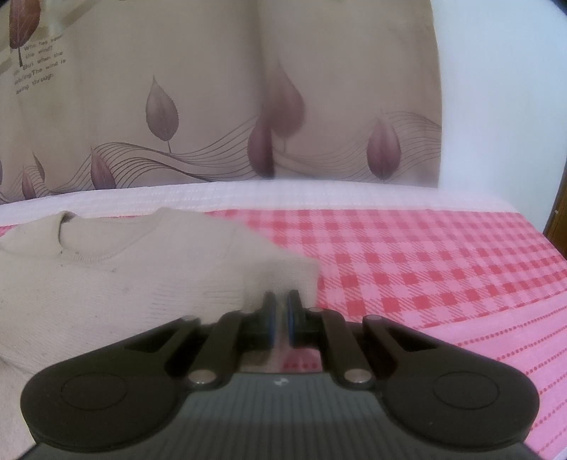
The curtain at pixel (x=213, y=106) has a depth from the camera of 317 mm.
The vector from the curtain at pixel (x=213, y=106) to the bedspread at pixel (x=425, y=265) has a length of 314 mm.
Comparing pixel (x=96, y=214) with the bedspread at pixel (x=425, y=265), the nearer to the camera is the bedspread at pixel (x=425, y=265).
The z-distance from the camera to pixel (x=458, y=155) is 325 mm.
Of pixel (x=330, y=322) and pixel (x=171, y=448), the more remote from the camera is pixel (x=330, y=322).
